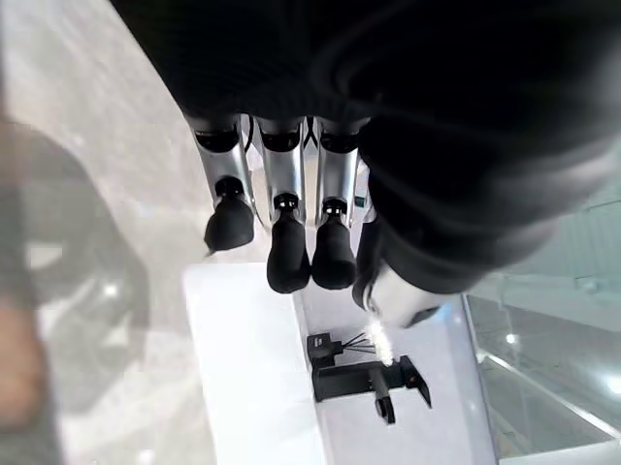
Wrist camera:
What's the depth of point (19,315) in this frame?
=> 4.0 in
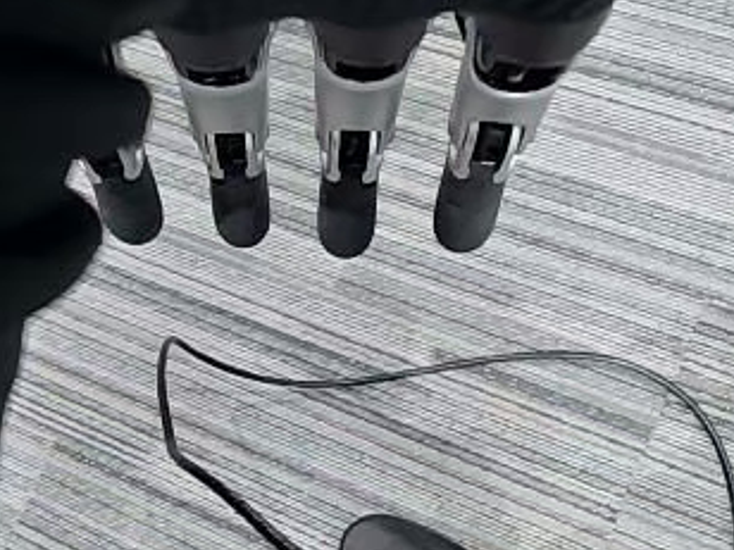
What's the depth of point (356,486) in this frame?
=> 22.9 in
